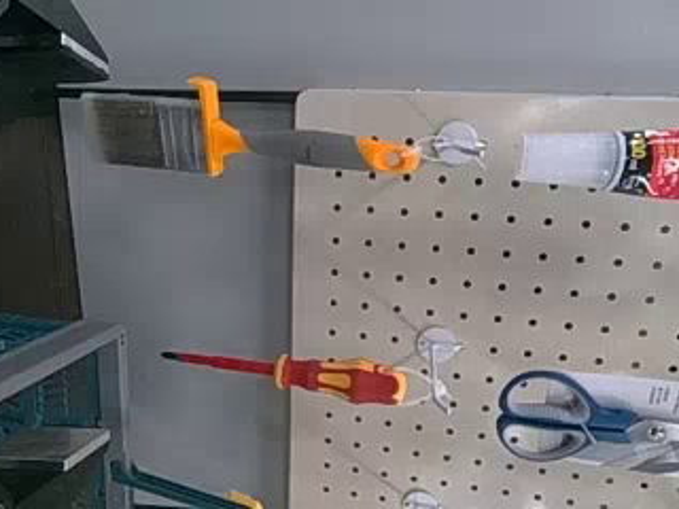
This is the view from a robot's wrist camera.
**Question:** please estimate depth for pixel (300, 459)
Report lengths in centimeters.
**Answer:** 46.5

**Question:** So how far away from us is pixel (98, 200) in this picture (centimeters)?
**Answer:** 47.6

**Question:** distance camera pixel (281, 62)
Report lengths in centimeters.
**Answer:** 41.9

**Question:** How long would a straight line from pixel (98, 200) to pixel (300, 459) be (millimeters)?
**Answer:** 339

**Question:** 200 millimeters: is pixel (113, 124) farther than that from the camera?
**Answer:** yes

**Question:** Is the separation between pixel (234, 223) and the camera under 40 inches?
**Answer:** yes

